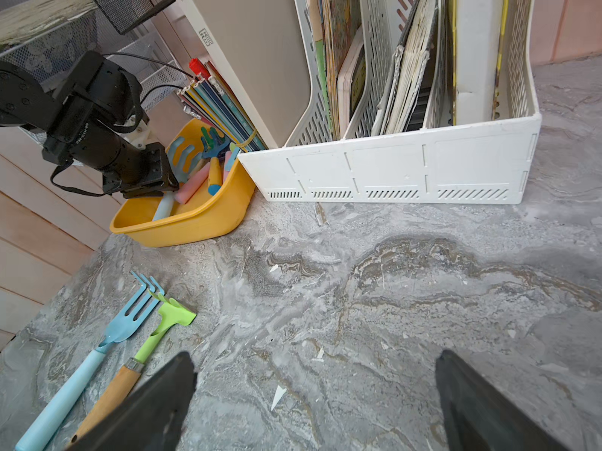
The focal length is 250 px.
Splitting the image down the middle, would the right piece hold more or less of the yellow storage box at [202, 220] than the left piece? less
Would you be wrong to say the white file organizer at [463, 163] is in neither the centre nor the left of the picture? no
